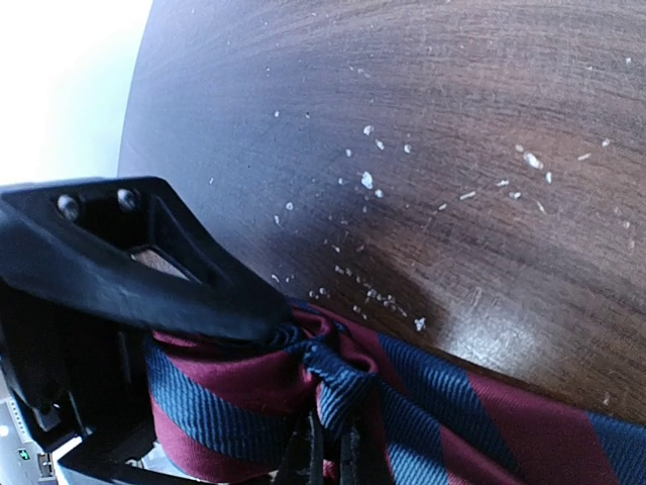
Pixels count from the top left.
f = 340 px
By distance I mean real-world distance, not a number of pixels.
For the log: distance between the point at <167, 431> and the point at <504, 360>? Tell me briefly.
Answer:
Roughly 9.4 cm in a straight line.
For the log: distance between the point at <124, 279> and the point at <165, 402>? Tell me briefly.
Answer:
Roughly 4.0 cm in a straight line.
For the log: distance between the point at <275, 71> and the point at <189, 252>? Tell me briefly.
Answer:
Roughly 9.2 cm in a straight line.
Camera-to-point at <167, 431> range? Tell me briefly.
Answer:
About 8.3 cm from the camera.
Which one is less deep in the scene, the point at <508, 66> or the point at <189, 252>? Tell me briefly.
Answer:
Going with the point at <508, 66>.
